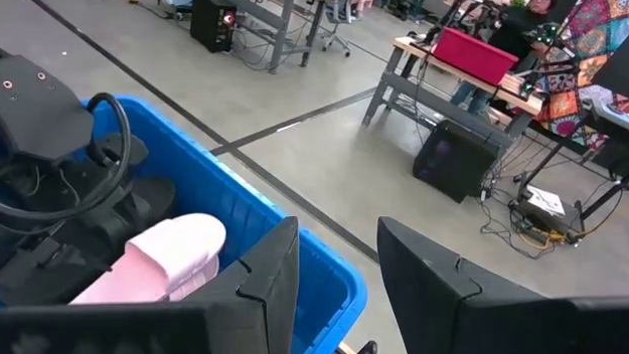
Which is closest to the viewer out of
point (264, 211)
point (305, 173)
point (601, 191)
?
point (264, 211)

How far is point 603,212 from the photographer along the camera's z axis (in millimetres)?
2820

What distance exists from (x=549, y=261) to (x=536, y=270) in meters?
0.22

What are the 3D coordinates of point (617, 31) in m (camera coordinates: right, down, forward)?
(3.444, -1.651, 3.688)

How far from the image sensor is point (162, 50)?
3.23 meters

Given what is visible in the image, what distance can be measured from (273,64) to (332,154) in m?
1.42

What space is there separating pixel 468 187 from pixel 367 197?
0.87m

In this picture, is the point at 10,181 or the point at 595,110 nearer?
the point at 10,181

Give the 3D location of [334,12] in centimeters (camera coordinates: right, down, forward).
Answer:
(27.6, -225.4, 444.9)

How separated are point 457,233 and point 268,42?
9.105 feet

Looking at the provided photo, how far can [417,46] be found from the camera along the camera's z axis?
2.71m

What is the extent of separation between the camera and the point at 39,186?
0.30m

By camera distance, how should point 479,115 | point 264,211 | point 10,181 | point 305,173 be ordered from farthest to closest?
point 479,115, point 305,173, point 264,211, point 10,181

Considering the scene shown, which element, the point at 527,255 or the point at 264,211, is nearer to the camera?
the point at 264,211

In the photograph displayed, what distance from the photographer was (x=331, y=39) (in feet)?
15.74

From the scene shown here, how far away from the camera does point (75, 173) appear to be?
314 millimetres

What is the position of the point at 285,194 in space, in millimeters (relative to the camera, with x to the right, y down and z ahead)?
(-192, 114, 2163)

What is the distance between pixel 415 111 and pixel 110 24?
323.5 centimetres

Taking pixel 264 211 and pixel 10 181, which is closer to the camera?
pixel 10 181

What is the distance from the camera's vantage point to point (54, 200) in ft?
1.03

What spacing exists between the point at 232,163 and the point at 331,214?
75.7cm

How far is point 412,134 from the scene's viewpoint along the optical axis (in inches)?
134.23

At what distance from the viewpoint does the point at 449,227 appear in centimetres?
241.6
